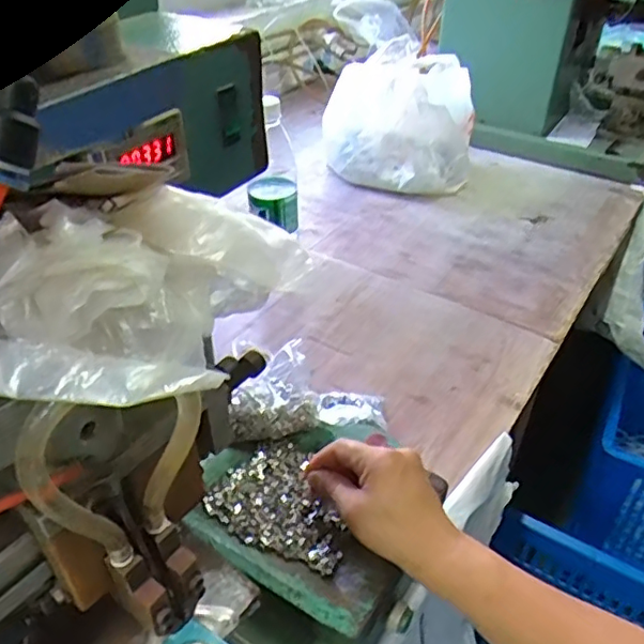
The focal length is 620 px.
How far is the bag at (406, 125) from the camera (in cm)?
99.2
